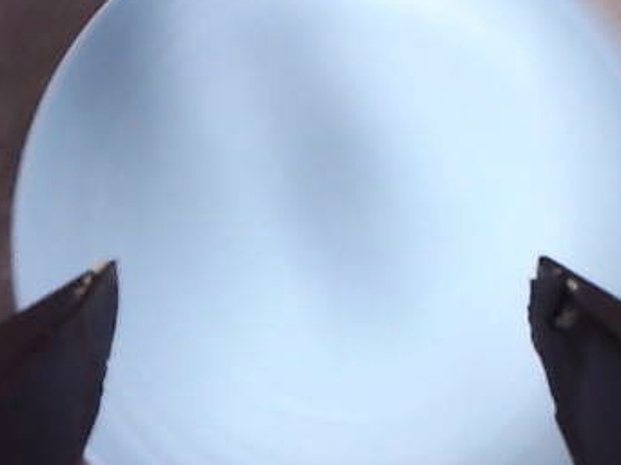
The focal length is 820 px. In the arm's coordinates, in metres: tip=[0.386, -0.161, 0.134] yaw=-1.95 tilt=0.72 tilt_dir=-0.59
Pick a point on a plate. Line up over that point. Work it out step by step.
Plate: at (331, 124)
Going straight down, the gripper lands at: (254, 349)
Error right in the image ~ 0.023 m
Error up in the image ~ 0.070 m
Image right, in the arm's axes = (cos(yaw), sin(yaw)) = (cos(-1.95), sin(-1.95)) = (-0.370, -0.929)
Image up, in the arm's axes = (-sin(yaw), cos(yaw)) = (0.929, -0.370)
Move = error right * image right + error up * image up = 0.023 * (-0.370, -0.929) + 0.070 * (0.929, -0.370) = (0.057, -0.047) m
Goal = tip + move = (0.386, -0.161) + (0.057, -0.047) = (0.443, -0.208) m
Length of the move = sqrt(0.057**2 + (-0.047)**2) = 0.074 m
Already lined up (within 0.02 m)? 0.074 >= 0.02, so no
